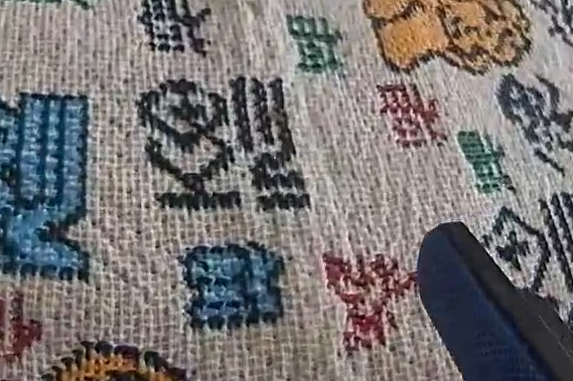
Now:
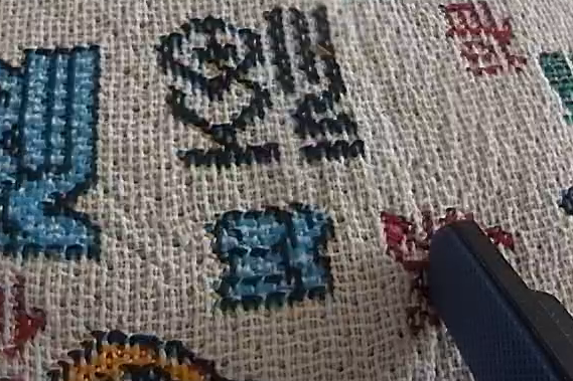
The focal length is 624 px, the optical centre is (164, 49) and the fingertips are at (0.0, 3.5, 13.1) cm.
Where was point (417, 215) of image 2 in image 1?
[352, 258]
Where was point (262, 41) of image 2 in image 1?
[227, 105]
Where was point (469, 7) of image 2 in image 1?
[401, 88]
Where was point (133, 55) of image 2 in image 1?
[117, 107]
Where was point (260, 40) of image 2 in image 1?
[225, 104]
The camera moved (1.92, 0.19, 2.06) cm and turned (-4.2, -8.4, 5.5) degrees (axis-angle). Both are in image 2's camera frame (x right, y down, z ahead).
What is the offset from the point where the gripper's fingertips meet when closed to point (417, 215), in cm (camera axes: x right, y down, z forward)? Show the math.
Same point in image 1: (352, 258)
Lens distortion: large, but it has little effect on this depth
With the camera's turn undone = (352, 258) rotated by (4.2, 8.4, -5.5) degrees = (470, 195)
Disparity in x = 470 − 417 = 53 px
Pixels from centre = 470 − 164 = 306 px
Depth = (focal length × move right − pixels from centre × move ahead) / disparity = (624 × 1.92 − 306 × 2.06) / 53 = (1198.08 − 630.36) / 53 = 567.72 / 53 = 10.7 cm
Right of the camera ≈ 4.8 cm
Down from the camera ≈ 3.1 cm
From the fingertips = (right, down, depth) − fingertips = (4.8, 3.1, 10.7) − (0.0, 3.5, 13.1) = (4.8, -0.4, -2.4) cm
Between the fingers? maybe
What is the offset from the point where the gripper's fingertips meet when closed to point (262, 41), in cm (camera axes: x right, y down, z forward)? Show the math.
Same point in image 1: (227, 105)
Lens distortion: small
With the camera's turn undone = (227, 105) rotated by (4.2, 8.4, -5.5) degrees = (324, 49)
Disparity in x = 324 − 262 = 62 px
Pixels from centre = 324 − 164 = 160 px
Depth = (focal length × move right − pixels from centre × move ahead) / disparity = (624 × 1.92 − 160 × 2.06) / 62 = (1198.08 − 329.6) / 62 = 868.48 / 62 = 14.0 cm
Right of the camera = (x − centre x) × depth / focal length = (262 − 164) × 14.0 / 624 = 2.2 cm
Down from the camera = (y − centre y) × depth / focal length = (41 − 49) × 14.0 / 624 = -0.2 cm
From the fingertips = (right, down, depth) − fingertips = (2.2, -0.2, 14.0) − (0.0, 3.5, 13.1) = (2.2, -3.7, 0.9) cm
Between the fingers? no
